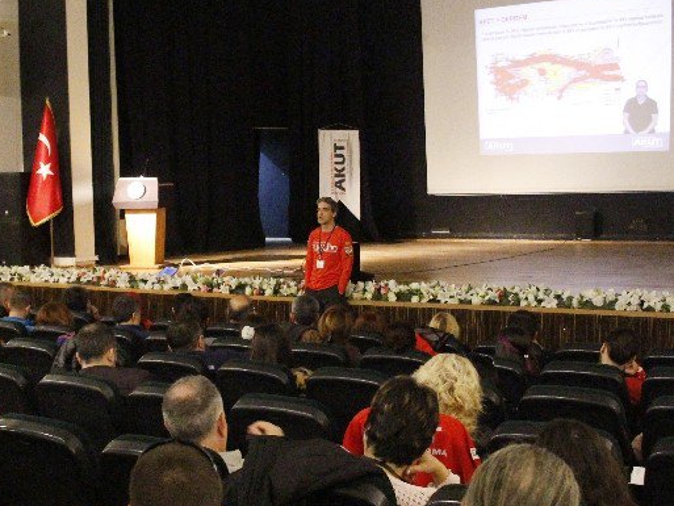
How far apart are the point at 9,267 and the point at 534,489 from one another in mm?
11657

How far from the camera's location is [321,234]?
8.23 m

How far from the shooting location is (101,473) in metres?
2.62

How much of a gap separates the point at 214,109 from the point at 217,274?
6.67 m

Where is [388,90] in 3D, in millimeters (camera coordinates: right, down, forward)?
(808, -2602, 16465)

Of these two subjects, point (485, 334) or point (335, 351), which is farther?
point (485, 334)

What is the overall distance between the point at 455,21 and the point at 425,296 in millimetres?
7605

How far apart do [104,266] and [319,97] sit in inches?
210

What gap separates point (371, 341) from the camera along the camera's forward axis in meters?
5.54

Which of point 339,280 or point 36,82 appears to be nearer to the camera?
point 339,280

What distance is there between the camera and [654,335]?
7.37m

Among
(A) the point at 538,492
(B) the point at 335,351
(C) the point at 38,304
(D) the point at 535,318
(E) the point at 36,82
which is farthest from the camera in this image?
(E) the point at 36,82

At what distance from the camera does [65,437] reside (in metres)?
2.61

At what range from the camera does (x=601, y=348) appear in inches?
216

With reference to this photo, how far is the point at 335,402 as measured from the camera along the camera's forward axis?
3.88m

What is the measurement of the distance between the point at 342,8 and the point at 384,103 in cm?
166

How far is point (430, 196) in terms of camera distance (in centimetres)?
1620

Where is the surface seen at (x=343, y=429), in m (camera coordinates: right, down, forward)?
(0.02, 0.69, 4.10)

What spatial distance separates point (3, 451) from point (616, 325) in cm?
540

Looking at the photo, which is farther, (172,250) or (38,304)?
(172,250)

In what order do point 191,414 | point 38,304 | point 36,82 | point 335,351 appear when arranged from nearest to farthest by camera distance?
point 191,414 < point 335,351 < point 38,304 < point 36,82

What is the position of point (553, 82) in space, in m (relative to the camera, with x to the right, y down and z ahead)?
(2.82, -2.24, 13.67)

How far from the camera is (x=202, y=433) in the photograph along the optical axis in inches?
102
